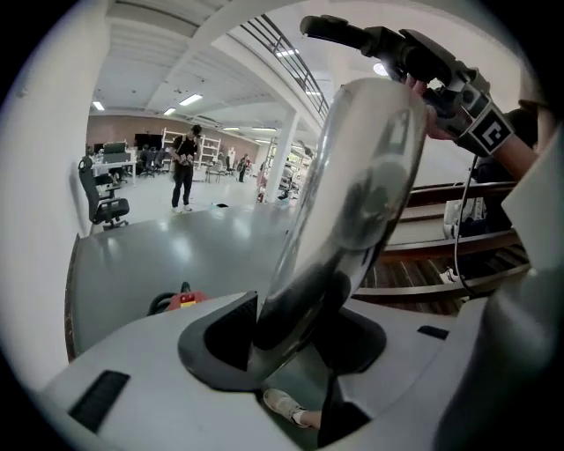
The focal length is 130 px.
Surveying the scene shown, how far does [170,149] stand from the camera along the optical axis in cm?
211.5

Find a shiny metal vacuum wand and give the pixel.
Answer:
(352,194)

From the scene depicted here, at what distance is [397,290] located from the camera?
15.87 inches
